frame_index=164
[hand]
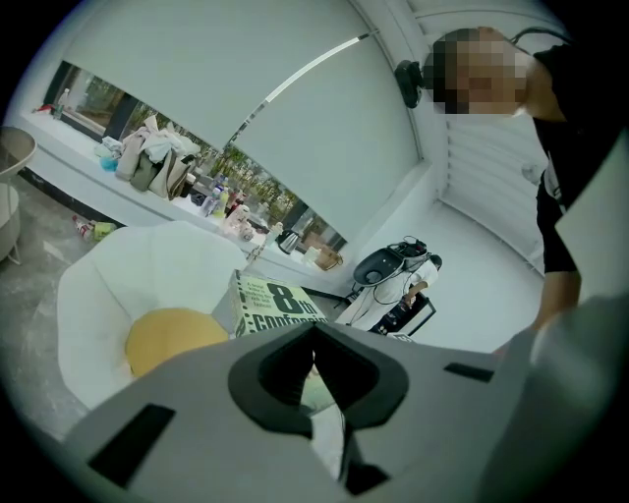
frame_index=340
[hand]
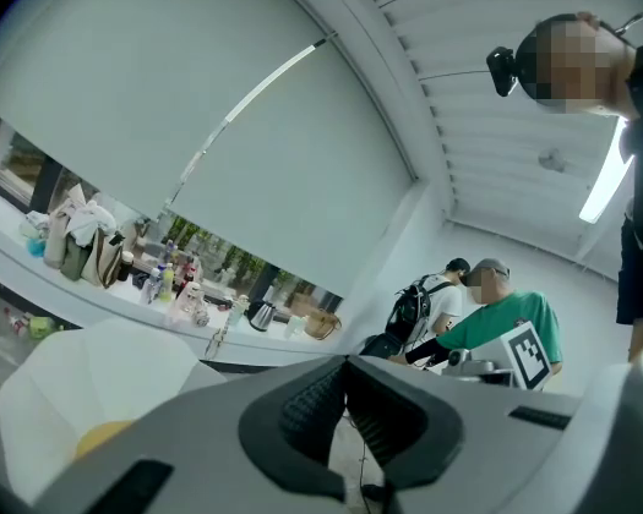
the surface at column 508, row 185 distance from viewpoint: 1.47 m
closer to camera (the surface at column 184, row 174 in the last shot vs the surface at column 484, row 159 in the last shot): the surface at column 184, row 174 in the last shot
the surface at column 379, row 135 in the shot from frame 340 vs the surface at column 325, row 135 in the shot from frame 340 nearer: the surface at column 325, row 135 in the shot from frame 340
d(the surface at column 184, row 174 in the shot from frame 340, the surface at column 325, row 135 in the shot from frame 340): 0.97 m
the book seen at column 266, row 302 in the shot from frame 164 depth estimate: 0.23 m
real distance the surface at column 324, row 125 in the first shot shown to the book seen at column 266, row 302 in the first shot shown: 1.33 m
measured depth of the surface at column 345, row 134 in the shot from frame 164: 1.09 m
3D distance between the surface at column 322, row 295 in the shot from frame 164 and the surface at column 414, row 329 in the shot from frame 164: 1.46 m
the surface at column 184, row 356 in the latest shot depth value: 0.64 m
